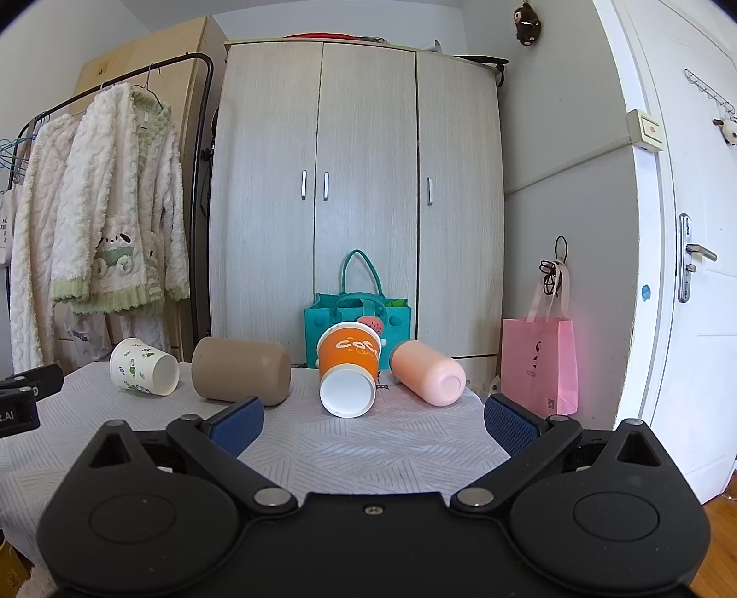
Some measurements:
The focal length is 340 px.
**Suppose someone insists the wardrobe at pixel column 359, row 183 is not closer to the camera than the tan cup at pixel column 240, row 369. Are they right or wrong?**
Right

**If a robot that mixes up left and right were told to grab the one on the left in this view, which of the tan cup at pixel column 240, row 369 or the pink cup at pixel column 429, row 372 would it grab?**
The pink cup

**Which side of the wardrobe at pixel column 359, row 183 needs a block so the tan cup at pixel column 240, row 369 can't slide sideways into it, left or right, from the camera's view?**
Left

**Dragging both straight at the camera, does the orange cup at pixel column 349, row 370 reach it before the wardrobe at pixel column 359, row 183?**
Yes

